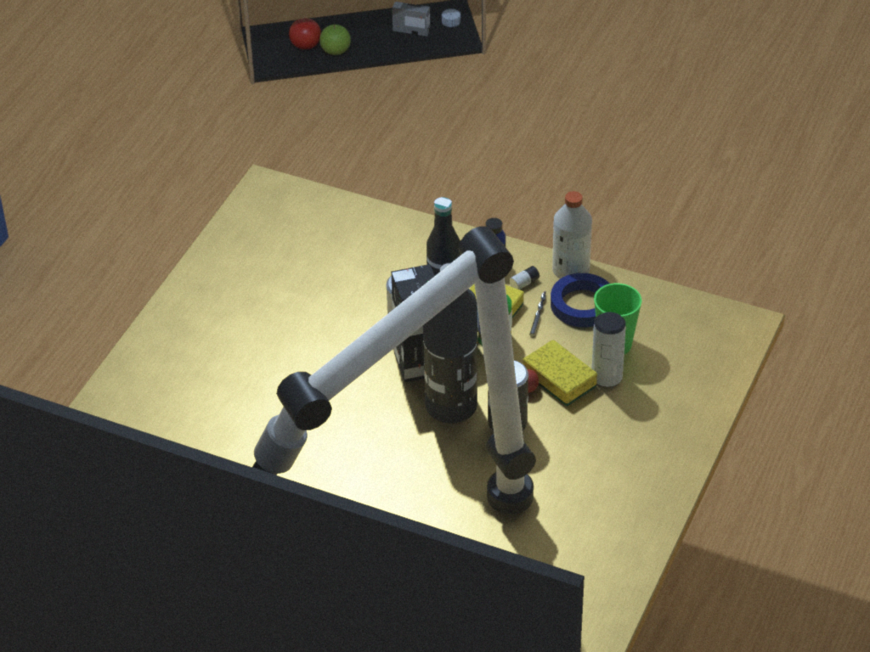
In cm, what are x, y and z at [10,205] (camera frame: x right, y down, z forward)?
(-96.3, -27.5, 511.1)

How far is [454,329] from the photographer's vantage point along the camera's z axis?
3620 mm

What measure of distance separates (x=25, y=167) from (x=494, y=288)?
221.4cm

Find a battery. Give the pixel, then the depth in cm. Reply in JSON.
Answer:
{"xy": [524, 278], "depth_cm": 398.9}

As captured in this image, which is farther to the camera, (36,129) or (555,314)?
(36,129)

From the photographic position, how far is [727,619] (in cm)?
423.7

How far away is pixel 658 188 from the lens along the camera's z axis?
5.119 metres

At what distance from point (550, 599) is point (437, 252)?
3.365 ft

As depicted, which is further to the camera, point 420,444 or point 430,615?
point 420,444

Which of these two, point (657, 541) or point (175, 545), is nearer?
point (175, 545)

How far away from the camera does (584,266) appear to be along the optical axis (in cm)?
399.8

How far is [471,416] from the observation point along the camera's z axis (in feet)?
12.413

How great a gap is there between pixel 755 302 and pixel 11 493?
2.017 metres

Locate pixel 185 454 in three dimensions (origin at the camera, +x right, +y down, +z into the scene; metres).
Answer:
(-0.344, 0.178, 3.109)

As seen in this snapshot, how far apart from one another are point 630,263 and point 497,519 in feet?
4.698

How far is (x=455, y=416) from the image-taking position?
3.762 metres

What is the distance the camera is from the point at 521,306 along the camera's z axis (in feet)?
13.017

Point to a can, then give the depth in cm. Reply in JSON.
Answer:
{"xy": [608, 348], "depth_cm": 375.7}

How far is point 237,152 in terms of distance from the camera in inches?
205.94
